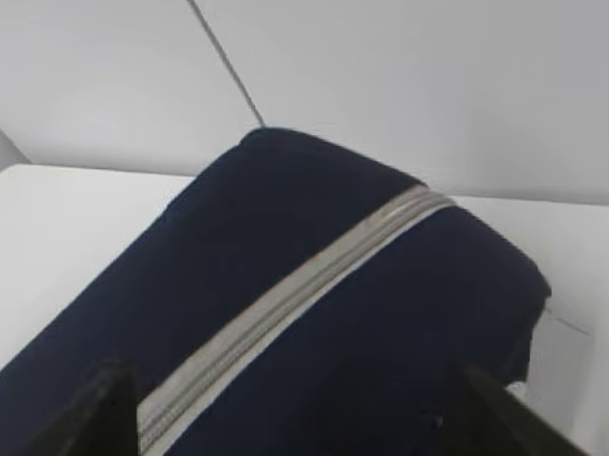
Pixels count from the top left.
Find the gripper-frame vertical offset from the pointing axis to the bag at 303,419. down by 0.033 m
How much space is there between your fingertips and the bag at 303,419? 0.053 m
